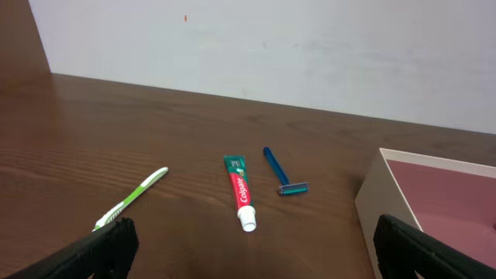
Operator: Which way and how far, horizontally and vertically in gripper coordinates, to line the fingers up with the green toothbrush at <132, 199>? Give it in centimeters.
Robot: left by 15cm / down by 13cm
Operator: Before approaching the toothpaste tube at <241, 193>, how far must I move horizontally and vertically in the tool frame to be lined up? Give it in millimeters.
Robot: left by 11mm / down by 132mm
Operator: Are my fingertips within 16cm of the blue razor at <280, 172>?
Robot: no
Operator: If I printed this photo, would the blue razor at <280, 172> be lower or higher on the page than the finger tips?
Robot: higher
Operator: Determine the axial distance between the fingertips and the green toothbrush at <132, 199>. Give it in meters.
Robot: 0.18m
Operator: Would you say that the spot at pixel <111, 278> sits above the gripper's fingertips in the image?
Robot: no
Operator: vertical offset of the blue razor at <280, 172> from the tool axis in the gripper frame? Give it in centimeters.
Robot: down by 14cm
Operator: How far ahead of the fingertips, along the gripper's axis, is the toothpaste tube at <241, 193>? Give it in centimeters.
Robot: 19cm
